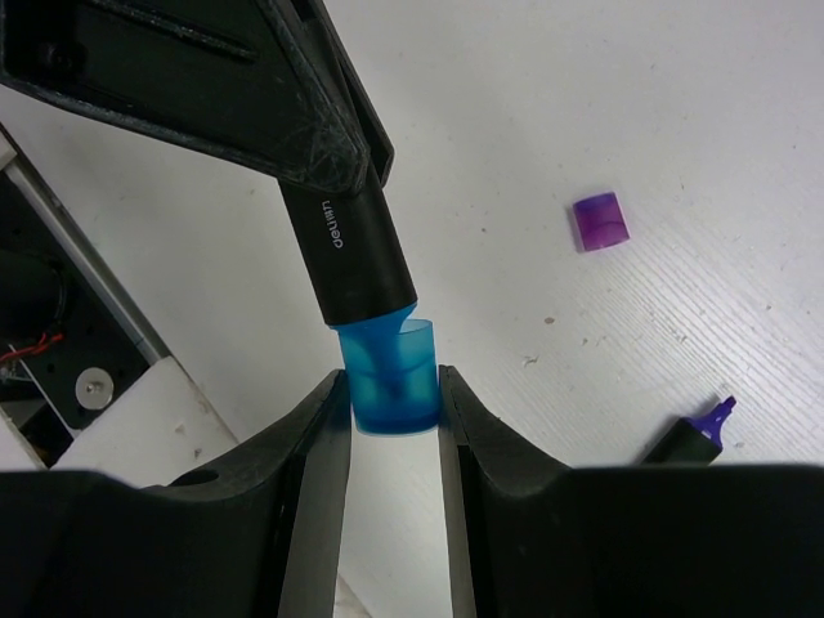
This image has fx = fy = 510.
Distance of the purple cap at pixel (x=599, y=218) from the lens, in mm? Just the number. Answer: 302
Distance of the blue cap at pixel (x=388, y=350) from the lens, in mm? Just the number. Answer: 129
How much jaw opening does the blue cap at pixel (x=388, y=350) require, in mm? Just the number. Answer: 23
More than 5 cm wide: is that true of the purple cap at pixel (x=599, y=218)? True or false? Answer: false
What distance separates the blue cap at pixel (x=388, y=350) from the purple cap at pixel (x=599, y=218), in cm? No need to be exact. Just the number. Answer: 22
